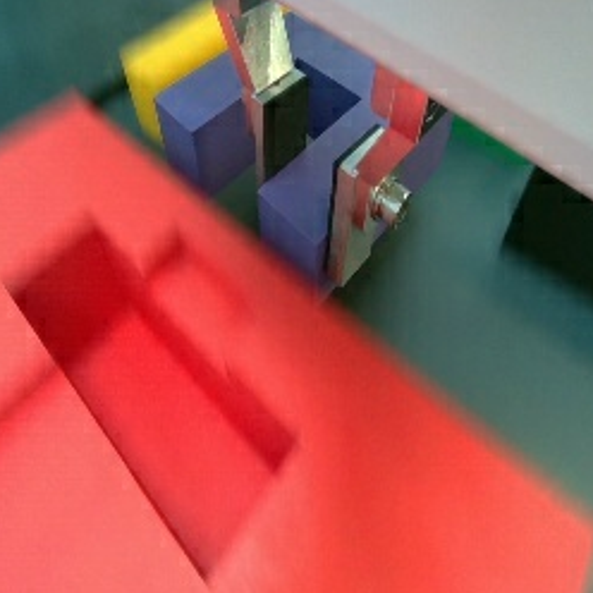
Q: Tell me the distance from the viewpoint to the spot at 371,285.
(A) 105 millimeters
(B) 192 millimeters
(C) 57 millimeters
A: (B)
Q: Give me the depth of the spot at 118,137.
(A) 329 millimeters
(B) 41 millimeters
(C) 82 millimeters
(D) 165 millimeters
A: (D)
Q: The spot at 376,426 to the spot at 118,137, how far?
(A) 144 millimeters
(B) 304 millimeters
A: (A)
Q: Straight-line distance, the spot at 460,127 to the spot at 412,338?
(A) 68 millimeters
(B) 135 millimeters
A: (B)
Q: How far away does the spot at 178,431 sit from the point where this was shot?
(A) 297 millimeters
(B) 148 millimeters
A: (B)
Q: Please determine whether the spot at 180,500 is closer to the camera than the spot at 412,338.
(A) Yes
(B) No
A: (A)
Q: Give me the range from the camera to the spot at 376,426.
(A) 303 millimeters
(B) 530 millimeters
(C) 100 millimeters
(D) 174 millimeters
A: (C)
